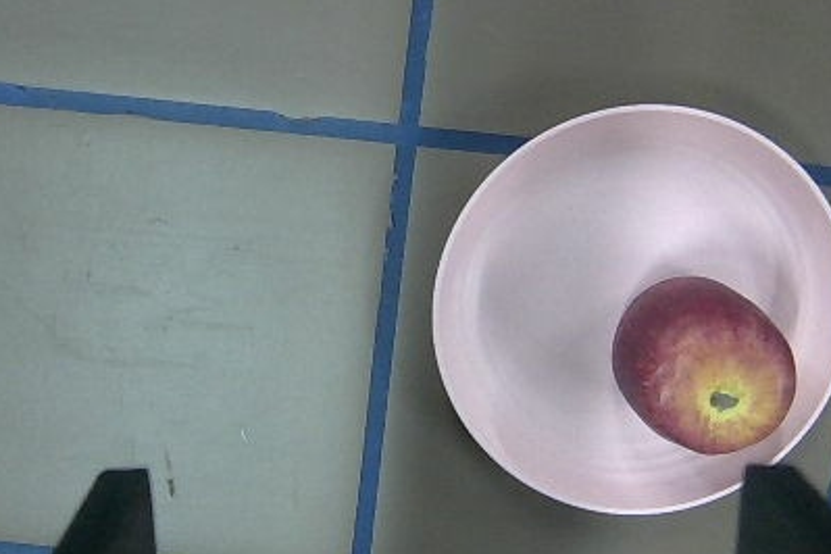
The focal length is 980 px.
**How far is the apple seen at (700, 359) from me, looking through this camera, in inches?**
I'd say 16.3 in.

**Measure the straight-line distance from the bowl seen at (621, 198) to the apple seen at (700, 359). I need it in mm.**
About 93 mm, straight-line.

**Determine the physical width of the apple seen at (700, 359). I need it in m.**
0.082 m

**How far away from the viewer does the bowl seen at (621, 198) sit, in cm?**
The camera is 47.0 cm from the bowl seen at (621, 198).

